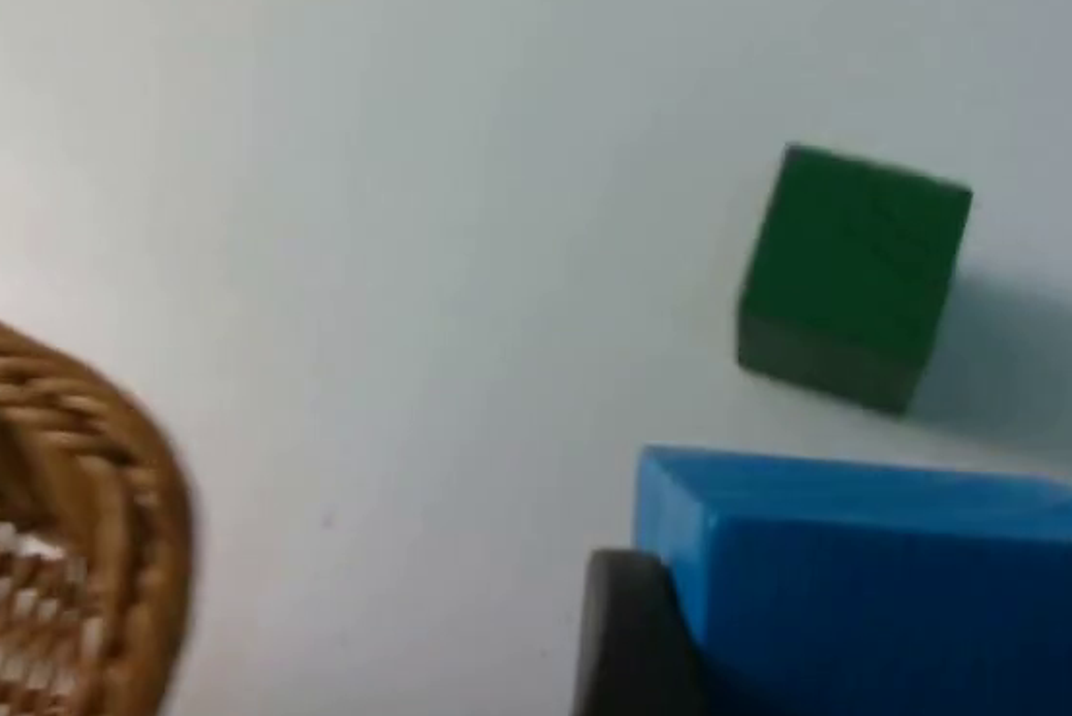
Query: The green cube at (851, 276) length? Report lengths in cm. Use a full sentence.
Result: The longest side of the green cube at (851, 276) is approximately 6.9 centimetres.
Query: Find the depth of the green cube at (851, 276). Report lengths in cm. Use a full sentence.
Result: Looking through the camera, the green cube at (851, 276) is about 30.9 centimetres away.
